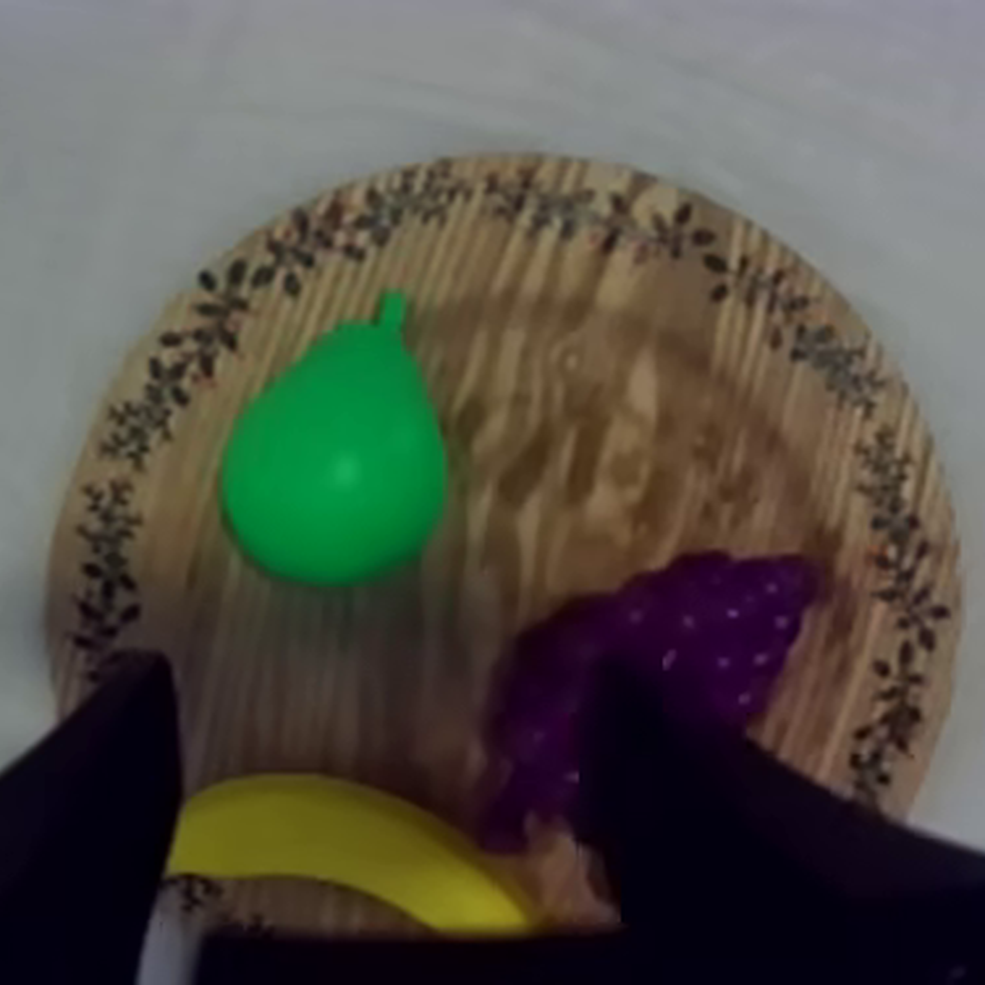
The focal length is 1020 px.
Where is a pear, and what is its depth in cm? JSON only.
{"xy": [336, 457], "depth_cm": 29.4}
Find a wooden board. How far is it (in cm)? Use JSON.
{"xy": [677, 412], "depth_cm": 34.6}
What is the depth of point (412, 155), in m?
0.36
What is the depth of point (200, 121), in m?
0.36
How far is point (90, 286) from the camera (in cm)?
36.4
